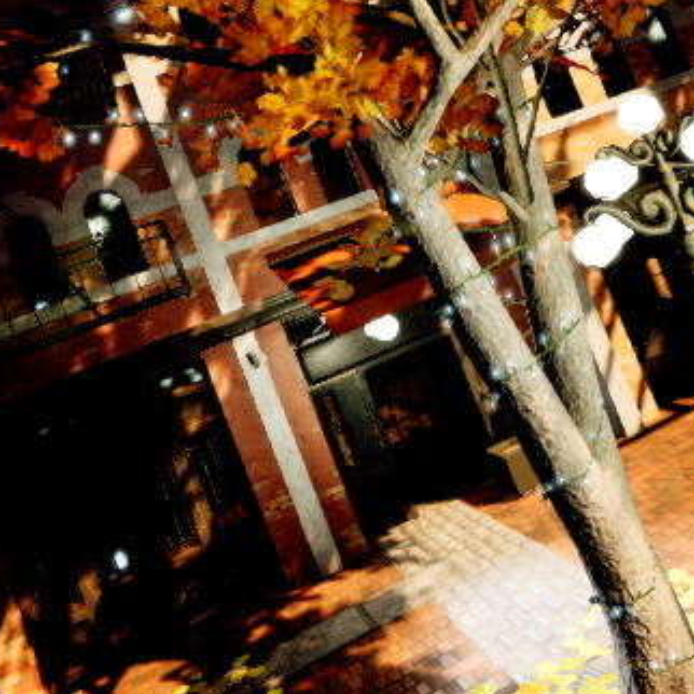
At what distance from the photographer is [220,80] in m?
6.20

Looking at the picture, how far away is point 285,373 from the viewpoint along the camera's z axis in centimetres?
892

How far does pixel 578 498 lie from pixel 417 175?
227 cm

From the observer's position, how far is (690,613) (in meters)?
5.73

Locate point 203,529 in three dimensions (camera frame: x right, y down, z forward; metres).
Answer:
(-1.78, 2.15, 8.81)

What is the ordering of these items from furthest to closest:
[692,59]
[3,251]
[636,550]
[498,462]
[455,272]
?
1. [692,59]
2. [498,462]
3. [3,251]
4. [636,550]
5. [455,272]

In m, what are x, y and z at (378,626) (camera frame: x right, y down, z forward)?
(0.28, 2.65, 7.30)

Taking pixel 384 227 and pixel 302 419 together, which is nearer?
pixel 384 227

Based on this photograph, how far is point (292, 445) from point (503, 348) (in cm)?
485

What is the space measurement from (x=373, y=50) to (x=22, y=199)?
506cm

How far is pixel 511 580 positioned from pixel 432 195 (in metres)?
4.39

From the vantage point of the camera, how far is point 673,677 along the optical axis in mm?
4773

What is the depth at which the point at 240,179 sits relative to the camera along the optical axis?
3.83 meters

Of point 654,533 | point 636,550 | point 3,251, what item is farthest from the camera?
point 3,251

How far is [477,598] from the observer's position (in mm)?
7098

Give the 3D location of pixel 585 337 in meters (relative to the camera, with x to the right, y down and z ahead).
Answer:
(1.61, -0.11, 4.84)

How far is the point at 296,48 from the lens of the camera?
19.5 ft

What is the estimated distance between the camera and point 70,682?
8511 millimetres

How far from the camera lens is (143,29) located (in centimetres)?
446

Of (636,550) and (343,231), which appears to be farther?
(343,231)

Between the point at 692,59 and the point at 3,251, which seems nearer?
the point at 3,251

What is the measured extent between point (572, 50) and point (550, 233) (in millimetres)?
5988

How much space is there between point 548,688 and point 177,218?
244 inches
